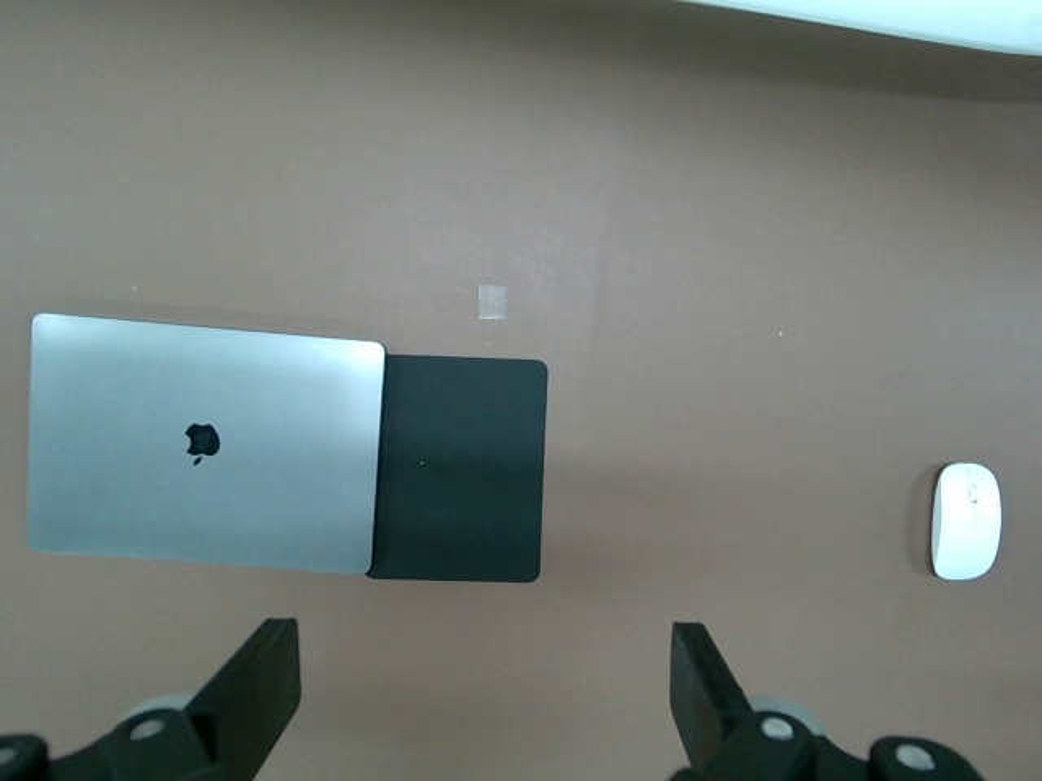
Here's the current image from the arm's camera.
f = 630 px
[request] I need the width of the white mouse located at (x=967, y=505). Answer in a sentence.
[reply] Edge to edge, the white mouse located at (x=967, y=505) spans 6.1 centimetres.
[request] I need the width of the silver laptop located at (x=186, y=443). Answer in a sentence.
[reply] Edge to edge, the silver laptop located at (x=186, y=443) spans 20.6 centimetres.
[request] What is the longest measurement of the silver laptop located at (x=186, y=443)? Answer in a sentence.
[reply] Judging from the image, the silver laptop located at (x=186, y=443) is about 30.1 centimetres long.
